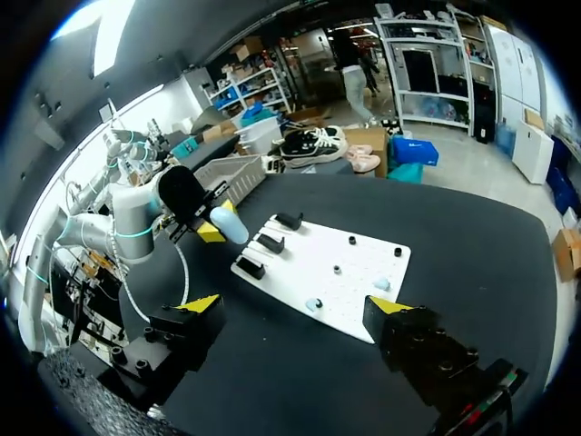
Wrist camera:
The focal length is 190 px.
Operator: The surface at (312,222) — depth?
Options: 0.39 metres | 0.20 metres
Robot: 0.39 metres
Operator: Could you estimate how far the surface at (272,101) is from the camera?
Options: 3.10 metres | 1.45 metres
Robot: 3.10 metres
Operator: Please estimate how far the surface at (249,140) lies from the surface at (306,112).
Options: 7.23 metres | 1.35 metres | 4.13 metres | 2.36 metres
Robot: 1.35 metres
